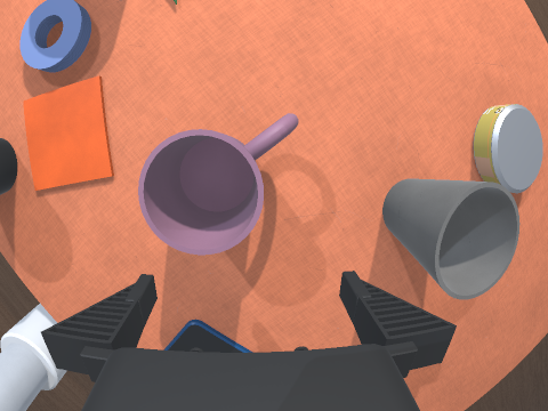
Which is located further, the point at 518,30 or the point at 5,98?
the point at 518,30

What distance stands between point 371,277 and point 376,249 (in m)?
0.028

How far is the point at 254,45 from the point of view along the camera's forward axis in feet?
0.731

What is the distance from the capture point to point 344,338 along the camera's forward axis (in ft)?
0.935

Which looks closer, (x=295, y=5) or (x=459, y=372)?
(x=295, y=5)

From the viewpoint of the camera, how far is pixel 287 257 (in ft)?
0.857

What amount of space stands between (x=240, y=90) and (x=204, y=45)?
0.160 ft

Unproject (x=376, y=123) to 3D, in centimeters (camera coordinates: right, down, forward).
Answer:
(8.7, -6.8, 24.4)

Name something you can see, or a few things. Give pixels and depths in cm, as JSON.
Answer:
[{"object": "mug", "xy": [207, 187], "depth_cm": 23.9}, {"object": "tile", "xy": [67, 135], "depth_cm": 21.8}, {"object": "can", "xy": [508, 146], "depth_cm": 22.3}, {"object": "cup", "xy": [467, 233], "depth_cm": 21.3}]

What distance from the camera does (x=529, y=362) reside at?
127.5 centimetres

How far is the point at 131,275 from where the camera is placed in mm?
253

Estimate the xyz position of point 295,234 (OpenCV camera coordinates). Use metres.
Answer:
(0.018, 0.024, 0.258)

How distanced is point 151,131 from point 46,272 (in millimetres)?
184

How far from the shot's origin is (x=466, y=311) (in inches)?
11.65

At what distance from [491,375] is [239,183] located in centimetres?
45.6

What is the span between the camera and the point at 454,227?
228 millimetres

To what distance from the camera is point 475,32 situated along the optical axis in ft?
0.765
